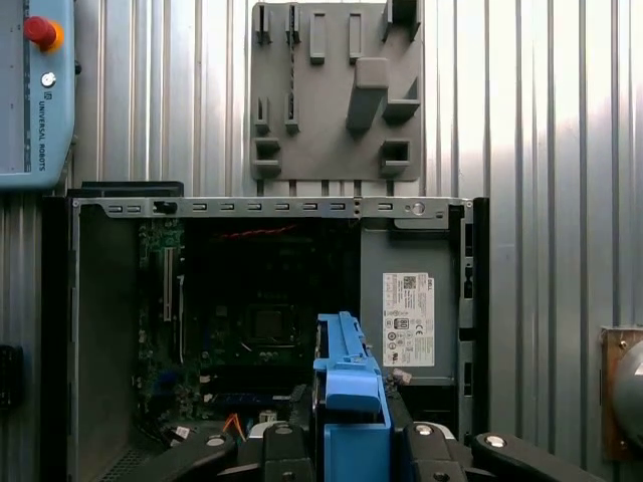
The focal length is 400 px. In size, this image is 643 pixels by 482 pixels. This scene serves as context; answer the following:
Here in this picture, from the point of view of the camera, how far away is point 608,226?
19.01 inches

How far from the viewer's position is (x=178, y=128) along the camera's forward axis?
49.0cm

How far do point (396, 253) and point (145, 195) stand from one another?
21.6 centimetres

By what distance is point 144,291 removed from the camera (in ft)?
1.54

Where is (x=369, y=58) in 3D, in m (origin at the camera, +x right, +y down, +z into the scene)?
(0.041, -0.162, 0.343)

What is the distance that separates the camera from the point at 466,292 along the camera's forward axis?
12.51 inches

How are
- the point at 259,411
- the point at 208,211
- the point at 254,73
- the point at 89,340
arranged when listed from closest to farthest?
the point at 208,211 < the point at 89,340 < the point at 259,411 < the point at 254,73

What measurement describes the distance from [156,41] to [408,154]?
0.34 m

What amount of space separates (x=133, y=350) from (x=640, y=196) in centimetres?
63.9

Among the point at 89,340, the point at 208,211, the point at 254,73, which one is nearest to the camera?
the point at 208,211

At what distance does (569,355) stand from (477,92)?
1.124ft

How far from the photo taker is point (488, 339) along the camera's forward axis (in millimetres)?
314

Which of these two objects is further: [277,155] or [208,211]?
[277,155]

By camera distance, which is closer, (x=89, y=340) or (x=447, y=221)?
(x=447, y=221)

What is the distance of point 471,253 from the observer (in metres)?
0.32

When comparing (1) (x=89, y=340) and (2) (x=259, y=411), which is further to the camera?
(2) (x=259, y=411)

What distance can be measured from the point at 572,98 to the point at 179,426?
614mm

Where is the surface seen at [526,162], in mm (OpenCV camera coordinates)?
(252, -102, 485)

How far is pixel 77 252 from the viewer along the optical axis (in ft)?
1.05

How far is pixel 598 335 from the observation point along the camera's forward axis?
48.2 centimetres

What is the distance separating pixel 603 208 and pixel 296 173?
378 millimetres

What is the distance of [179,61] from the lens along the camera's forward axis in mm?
491

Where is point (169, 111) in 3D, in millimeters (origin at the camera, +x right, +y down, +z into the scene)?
(-189, -166, 491)
